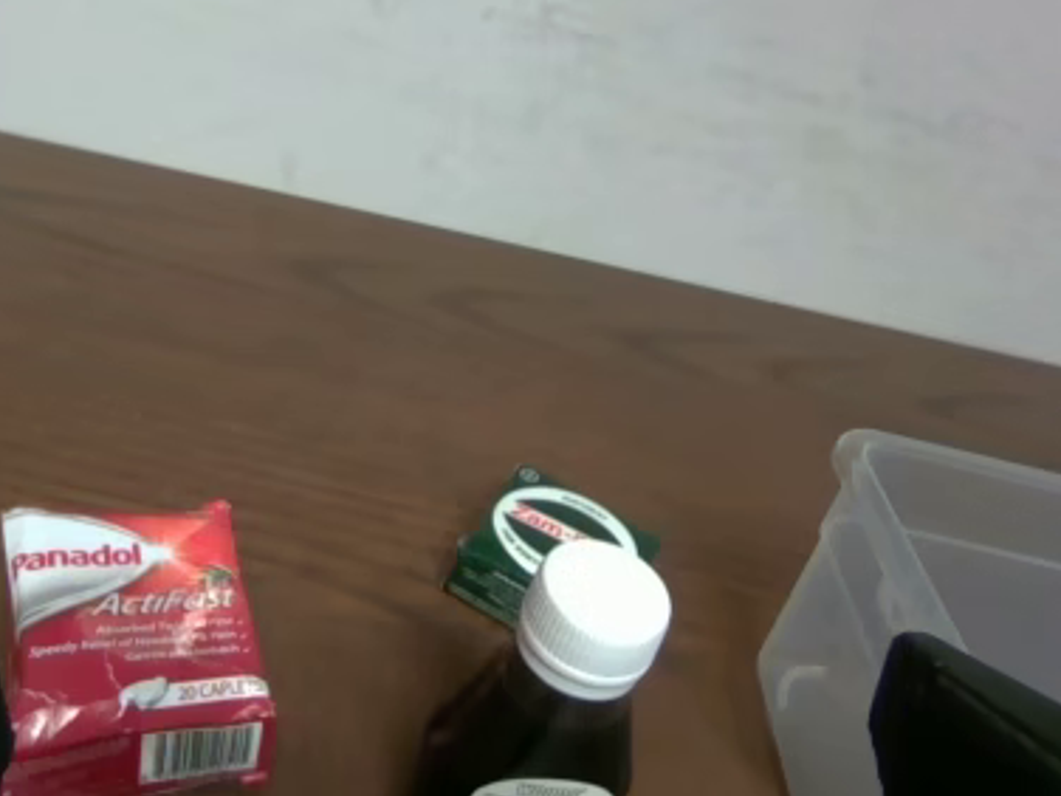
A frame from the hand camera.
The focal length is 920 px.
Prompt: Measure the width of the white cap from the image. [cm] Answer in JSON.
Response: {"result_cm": 2.9}

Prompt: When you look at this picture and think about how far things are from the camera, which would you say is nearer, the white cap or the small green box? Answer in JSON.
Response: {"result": "white cap"}

